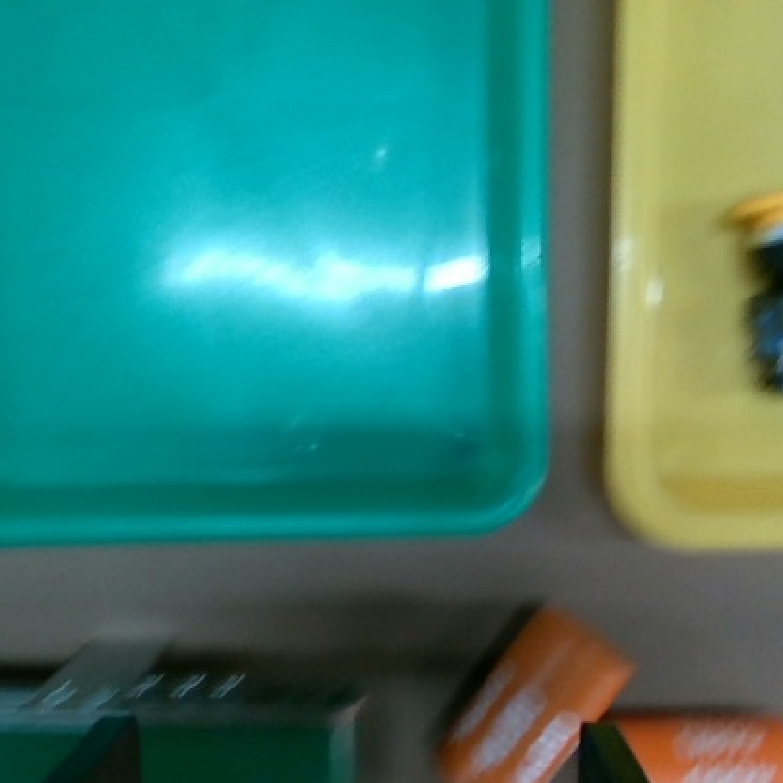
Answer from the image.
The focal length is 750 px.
> Suppose the lens faces south horizontally: is the green tray seen at <202, 256> more to the west or east of the image centre? Return JSON.
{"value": "east"}
> Would nudging the camera leftward bring the green tray seen at <202, 256> closer to the middle of the view? Return JSON.
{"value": "yes"}
